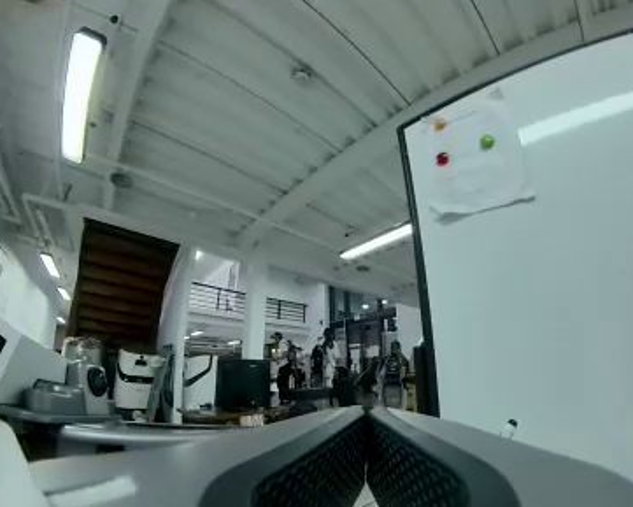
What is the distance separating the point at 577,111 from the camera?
308 millimetres

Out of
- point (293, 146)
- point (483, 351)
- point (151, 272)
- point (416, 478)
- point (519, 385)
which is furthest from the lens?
point (151, 272)

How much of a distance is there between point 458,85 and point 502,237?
1.595 m

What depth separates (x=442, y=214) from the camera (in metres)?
0.461

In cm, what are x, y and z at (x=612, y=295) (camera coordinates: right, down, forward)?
(39.4, 4.4, 21.7)

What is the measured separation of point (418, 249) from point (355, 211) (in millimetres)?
2504

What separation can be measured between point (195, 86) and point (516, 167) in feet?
6.436

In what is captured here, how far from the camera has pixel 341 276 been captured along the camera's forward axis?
11.764 feet

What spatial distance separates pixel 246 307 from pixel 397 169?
2325 mm

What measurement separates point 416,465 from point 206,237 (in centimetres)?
337.4

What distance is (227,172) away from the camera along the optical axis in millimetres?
2419

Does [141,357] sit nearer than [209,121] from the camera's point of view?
No

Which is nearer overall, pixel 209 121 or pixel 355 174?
pixel 209 121

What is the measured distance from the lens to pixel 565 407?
220 mm

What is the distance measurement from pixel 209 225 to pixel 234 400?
1984mm

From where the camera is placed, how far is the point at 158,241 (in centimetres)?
336.1

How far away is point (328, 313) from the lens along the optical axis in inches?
134.51

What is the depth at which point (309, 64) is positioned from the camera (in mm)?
1508

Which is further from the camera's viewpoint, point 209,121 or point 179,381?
point 179,381

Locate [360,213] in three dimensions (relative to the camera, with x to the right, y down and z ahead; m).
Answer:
(0.483, -0.462, 2.969)

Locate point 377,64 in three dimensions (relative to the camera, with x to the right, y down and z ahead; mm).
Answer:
(325, -1184, 1461)

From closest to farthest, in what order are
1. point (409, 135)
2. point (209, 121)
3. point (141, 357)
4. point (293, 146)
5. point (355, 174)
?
point (409, 135) < point (209, 121) < point (293, 146) < point (355, 174) < point (141, 357)

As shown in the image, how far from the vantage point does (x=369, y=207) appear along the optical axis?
2.865 meters
